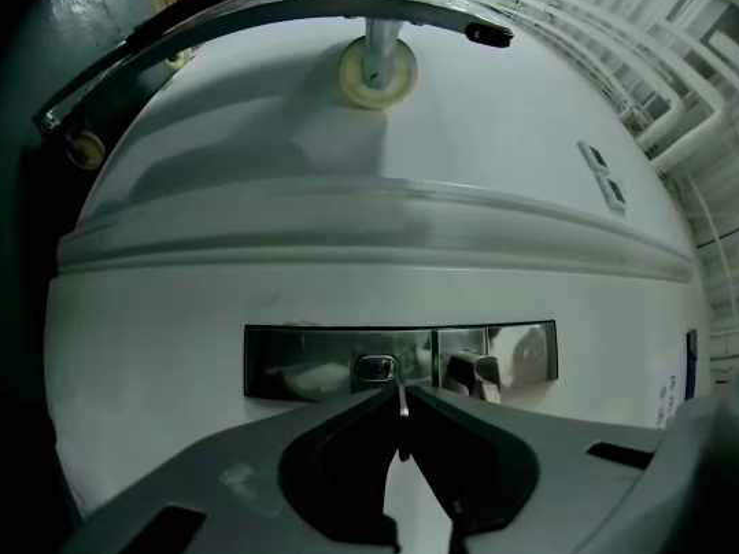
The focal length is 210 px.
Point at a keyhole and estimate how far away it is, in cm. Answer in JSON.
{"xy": [377, 370], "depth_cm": 16.3}
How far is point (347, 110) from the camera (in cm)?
28.5
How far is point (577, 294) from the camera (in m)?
0.218
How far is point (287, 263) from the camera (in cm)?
18.9
